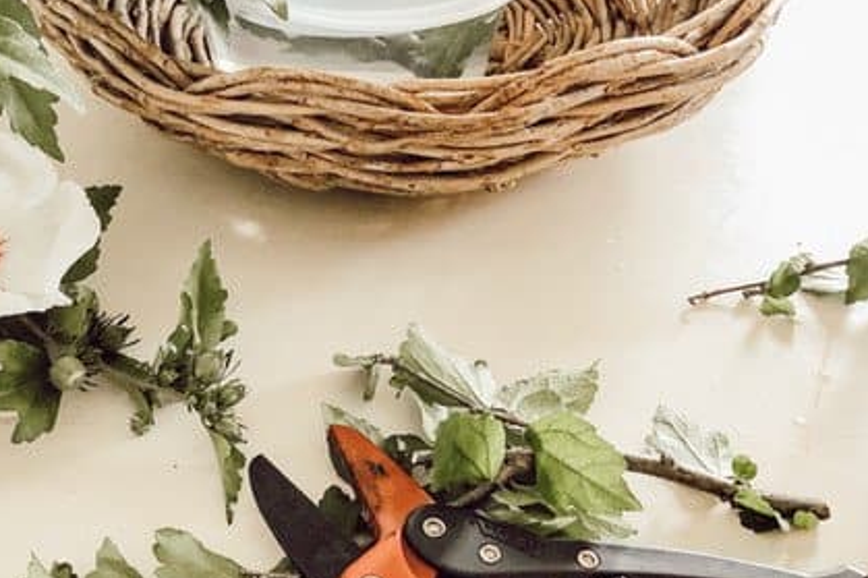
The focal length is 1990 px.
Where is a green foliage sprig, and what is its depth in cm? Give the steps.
Position in the image: (550, 448)
Edges: (334, 411), (827, 514)
Size in the image = √((827 - 334)² + (514 - 411)²) = 504 px
True size ≈ 17.3 cm
Depth = focal length · true size / size in the image = 1990 · 17.3 / 504 = 68.3 cm
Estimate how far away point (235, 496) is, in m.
0.692
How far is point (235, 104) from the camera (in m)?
0.749
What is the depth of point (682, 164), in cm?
87.4
